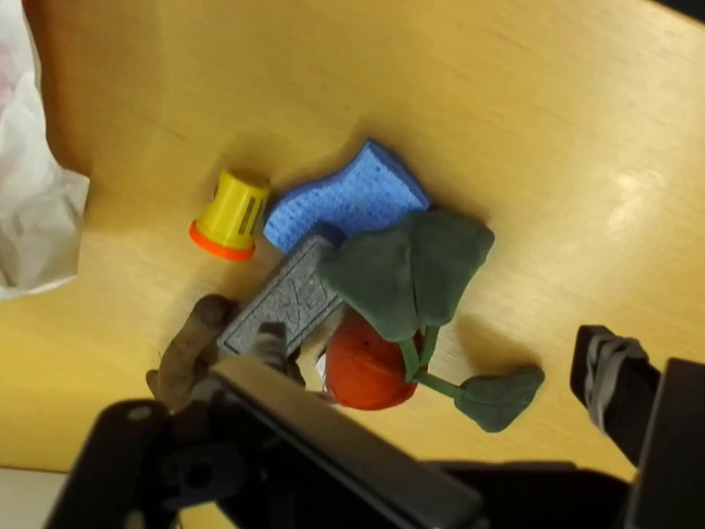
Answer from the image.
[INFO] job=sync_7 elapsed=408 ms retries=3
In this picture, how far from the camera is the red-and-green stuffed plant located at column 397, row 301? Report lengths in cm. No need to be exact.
35 centimeters.
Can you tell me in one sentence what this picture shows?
A robot gripper reaches over a light wooden surface with a small cluster of objects on it, including a blue sponge, a grey block, a yellow tub and a red and green soft toy.
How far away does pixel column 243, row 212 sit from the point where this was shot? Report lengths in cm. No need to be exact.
38 centimeters.
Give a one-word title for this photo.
Clutter
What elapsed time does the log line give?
408 ms
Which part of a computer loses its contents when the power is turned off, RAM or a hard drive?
RAM
